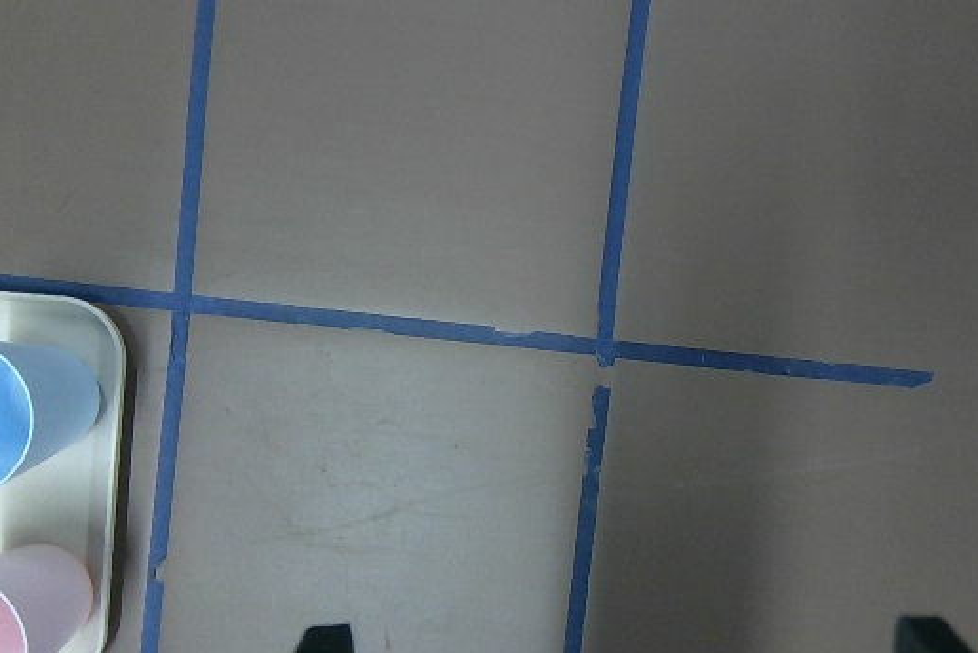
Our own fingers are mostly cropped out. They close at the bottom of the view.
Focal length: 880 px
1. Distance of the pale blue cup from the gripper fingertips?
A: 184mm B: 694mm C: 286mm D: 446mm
D
